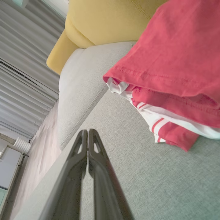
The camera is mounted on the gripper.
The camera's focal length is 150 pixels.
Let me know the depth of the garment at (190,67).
Roughly 14.2 centimeters from the viewpoint.
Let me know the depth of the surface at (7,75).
Roughly 311.9 centimeters from the viewpoint.
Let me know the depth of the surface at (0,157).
Roughly 227.9 centimeters from the viewpoint.
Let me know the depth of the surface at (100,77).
Roughly 60.9 centimeters from the viewpoint.
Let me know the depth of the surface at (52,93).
Roughly 352.4 centimeters from the viewpoint.
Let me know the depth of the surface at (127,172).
Roughly 19.4 centimeters from the viewpoint.
